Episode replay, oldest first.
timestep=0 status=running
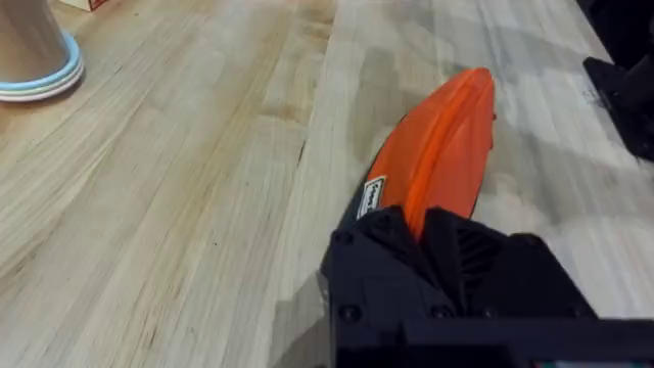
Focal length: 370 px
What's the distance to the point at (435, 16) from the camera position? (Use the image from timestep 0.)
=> roughly 53.5cm
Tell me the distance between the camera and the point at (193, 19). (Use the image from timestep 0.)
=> roughly 39.1cm
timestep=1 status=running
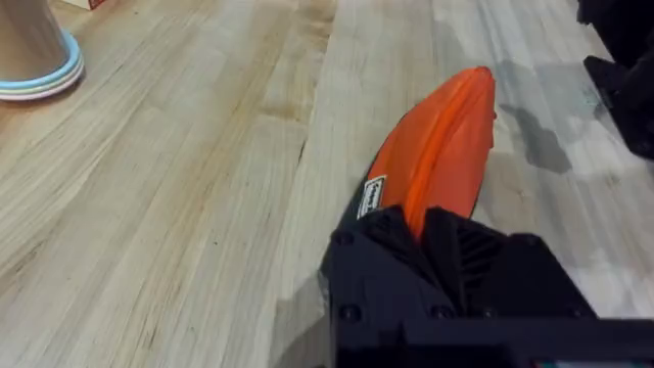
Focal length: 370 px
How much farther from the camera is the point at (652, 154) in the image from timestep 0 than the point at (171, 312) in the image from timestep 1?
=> 22.3cm
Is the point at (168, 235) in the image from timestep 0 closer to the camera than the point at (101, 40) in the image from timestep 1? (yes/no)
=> yes
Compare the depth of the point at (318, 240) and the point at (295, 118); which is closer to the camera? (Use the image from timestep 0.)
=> the point at (318, 240)
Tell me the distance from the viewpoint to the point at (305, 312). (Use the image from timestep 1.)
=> roughly 23.6cm
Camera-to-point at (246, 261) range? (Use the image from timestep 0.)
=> roughly 24.7cm
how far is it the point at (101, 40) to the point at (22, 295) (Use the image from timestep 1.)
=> roughly 23.8cm
